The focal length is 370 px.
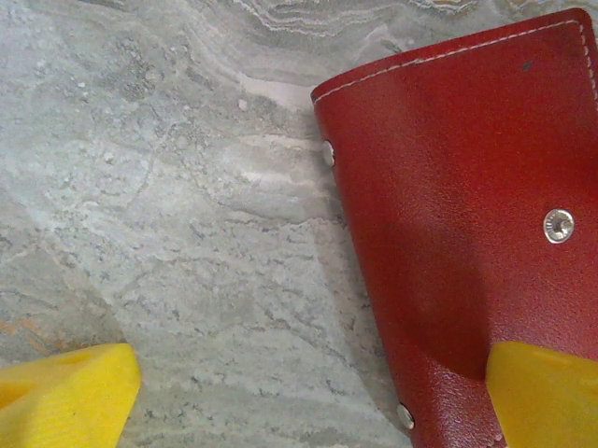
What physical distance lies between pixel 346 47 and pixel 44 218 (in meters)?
0.093

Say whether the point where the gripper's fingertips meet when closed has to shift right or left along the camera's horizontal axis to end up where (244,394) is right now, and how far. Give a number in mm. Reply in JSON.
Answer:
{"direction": "left", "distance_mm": 17}

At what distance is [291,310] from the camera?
0.330 ft

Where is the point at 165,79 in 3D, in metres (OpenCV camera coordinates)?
(-0.037, -0.039, 0.097)

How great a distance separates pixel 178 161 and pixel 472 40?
7.9 centimetres

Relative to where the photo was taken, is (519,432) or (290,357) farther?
(290,357)

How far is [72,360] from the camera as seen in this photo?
79 millimetres

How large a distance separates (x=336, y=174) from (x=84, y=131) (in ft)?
0.216

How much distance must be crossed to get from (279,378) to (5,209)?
3.25 inches

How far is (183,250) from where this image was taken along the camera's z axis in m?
0.097

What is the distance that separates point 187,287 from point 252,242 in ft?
0.068

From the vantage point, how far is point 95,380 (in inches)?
3.07

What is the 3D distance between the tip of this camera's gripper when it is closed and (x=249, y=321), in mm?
19

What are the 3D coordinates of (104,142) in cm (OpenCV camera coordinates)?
(-5.2, -2.1, 9.4)

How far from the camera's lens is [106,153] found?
94 millimetres

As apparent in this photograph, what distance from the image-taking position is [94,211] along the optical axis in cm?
9.3

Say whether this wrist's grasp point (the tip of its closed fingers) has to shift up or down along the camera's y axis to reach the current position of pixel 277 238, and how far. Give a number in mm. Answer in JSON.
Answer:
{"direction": "up", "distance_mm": 31}

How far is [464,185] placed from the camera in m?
0.088

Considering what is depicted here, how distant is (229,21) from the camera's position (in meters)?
0.100

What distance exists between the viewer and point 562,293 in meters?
0.092

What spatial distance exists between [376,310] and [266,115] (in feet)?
0.198

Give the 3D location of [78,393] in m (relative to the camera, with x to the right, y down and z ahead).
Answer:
(-0.045, 0.034, 0.072)

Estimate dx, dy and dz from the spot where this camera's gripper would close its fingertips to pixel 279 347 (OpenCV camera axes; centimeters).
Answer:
(-0.8, -0.1, 0.7)
